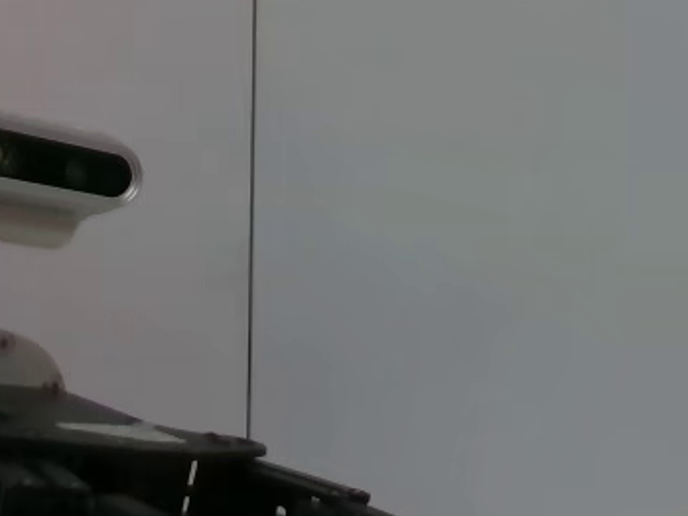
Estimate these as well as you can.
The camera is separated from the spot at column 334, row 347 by 989 millimeters.
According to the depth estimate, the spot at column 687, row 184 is 1022 millimeters from the camera.
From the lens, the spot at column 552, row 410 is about 1039 millimeters away.
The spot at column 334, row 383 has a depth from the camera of 994 millimeters.
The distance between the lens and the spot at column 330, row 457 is 1002 millimeters.
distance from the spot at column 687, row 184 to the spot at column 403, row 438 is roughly 329 millimeters
